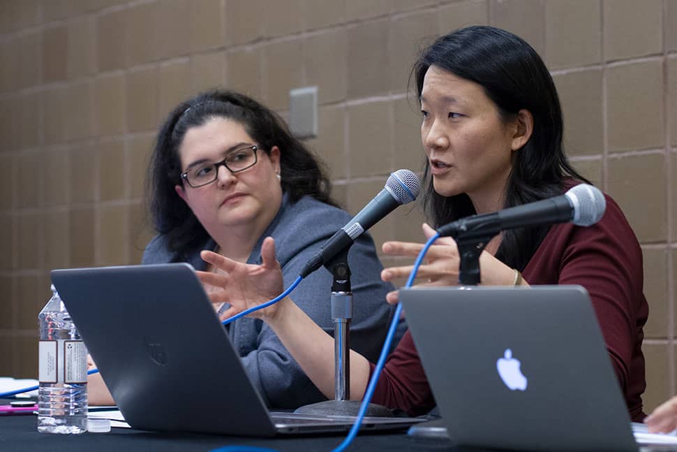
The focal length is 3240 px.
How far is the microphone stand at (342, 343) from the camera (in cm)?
331.9
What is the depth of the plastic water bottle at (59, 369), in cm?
333.7
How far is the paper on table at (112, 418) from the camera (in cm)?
343.6
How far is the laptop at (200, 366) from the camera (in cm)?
318.5
